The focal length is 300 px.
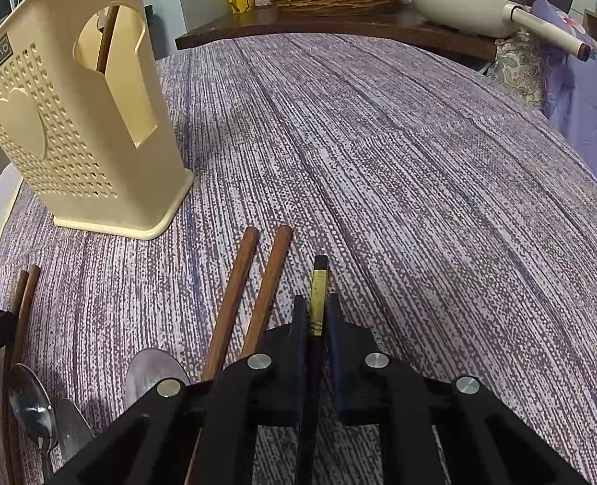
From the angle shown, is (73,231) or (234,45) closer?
(73,231)

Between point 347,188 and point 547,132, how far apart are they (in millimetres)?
238

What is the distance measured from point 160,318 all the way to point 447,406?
0.13 meters

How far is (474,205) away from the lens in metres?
0.16

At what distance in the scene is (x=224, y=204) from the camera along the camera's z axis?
7.01 inches

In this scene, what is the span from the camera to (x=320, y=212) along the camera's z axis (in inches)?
6.54

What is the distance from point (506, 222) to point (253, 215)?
15.4cm

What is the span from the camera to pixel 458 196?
0.539ft

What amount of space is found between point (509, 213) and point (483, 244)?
0.04 meters

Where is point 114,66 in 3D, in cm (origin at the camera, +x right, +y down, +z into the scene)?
(-9.3, -8.5, 10.6)

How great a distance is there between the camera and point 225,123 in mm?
240

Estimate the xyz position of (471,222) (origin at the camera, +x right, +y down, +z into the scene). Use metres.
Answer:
(0.101, -0.011, 0.151)

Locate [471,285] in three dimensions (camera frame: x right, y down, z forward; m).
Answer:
(0.085, 0.022, 0.128)

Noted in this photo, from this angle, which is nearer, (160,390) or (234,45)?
(160,390)

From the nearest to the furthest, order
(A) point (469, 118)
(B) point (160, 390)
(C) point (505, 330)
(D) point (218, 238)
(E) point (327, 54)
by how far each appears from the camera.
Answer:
(B) point (160, 390) → (C) point (505, 330) → (D) point (218, 238) → (A) point (469, 118) → (E) point (327, 54)

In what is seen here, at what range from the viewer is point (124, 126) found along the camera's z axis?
12.1 centimetres

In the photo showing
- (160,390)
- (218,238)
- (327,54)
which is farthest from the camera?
(327,54)

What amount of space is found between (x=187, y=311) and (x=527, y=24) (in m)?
0.67

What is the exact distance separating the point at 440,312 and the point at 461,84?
28.4 centimetres

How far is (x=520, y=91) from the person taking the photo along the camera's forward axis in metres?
0.44

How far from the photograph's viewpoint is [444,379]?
0.10m

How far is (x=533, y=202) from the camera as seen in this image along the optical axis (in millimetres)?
155

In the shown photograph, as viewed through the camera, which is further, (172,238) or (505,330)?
(172,238)
